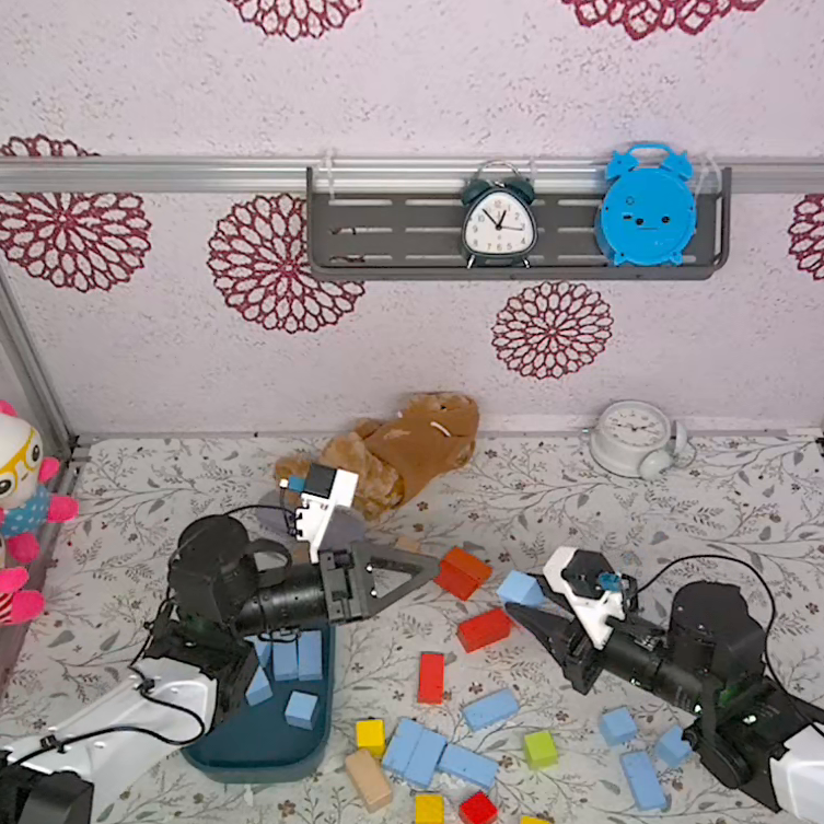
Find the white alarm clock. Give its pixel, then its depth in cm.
(634, 437), 119.6 cm
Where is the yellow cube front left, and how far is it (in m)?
(429, 812), 0.857 m
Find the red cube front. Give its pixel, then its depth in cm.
(478, 811), 86.7 cm
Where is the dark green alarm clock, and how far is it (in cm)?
(500, 234), 91.8 cm
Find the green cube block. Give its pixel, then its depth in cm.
(542, 751), 90.2 cm
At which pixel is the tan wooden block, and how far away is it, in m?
(366, 772), 0.889 m
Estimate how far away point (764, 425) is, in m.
1.284
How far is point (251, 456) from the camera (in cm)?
122.7
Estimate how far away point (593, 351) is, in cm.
118.6
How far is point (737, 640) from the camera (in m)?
0.603
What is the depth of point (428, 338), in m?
1.153
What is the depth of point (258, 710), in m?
0.948
